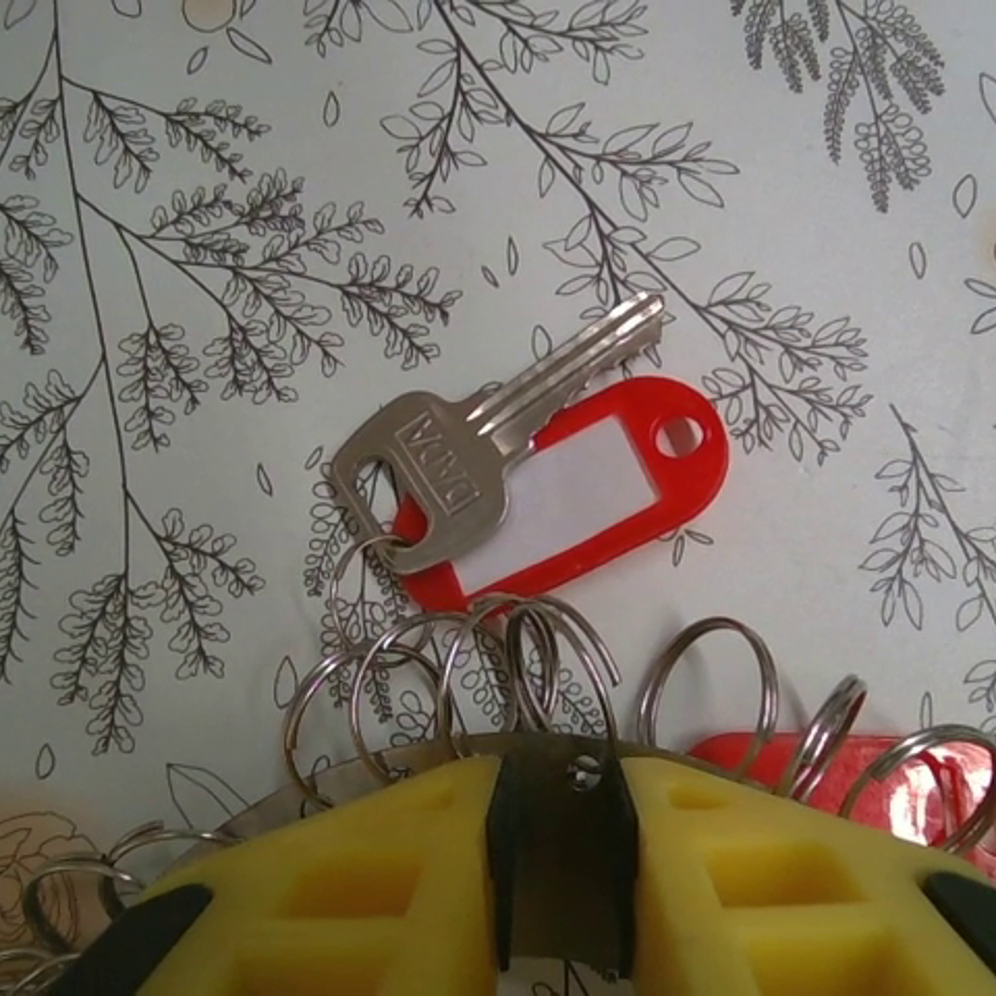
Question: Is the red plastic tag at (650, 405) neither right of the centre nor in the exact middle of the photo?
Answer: No.

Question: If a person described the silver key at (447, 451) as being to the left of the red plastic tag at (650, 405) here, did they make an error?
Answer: No.

